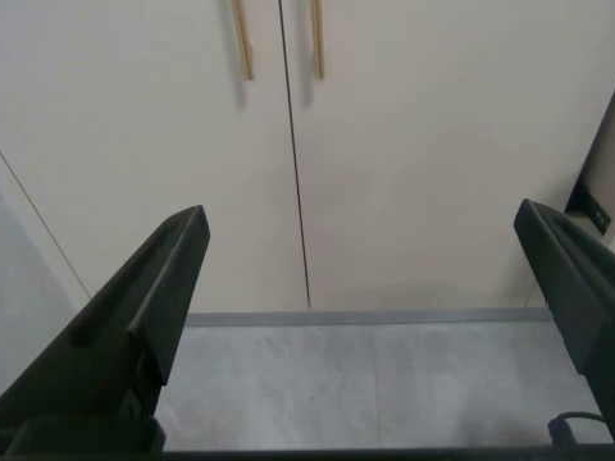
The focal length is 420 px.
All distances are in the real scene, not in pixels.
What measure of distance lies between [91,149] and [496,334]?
77.7cm

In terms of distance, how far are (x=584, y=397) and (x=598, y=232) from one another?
1.105 ft

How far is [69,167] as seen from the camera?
57.9 cm

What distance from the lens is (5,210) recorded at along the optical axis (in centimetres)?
64.2

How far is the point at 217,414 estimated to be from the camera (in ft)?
2.456

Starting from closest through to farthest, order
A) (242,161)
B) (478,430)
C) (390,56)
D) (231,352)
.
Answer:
(390,56) → (242,161) → (478,430) → (231,352)

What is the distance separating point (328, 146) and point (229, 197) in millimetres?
161

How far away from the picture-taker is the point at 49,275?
0.730 m

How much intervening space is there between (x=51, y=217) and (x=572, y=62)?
72.5cm

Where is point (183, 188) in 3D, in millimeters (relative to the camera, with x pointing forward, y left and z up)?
(594, 171, 58)

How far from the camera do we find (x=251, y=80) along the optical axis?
491 mm

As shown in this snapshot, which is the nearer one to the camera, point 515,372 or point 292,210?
point 292,210

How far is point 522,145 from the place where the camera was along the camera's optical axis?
1.745ft

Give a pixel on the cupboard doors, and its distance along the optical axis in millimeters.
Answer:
[438, 128], 521 millimeters

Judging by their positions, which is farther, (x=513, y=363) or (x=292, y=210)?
(x=513, y=363)

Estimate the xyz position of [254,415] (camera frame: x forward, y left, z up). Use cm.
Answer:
(74.2, 9.4, -32.8)

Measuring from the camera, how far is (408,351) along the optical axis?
80.5 centimetres

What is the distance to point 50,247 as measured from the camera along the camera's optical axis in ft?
2.251
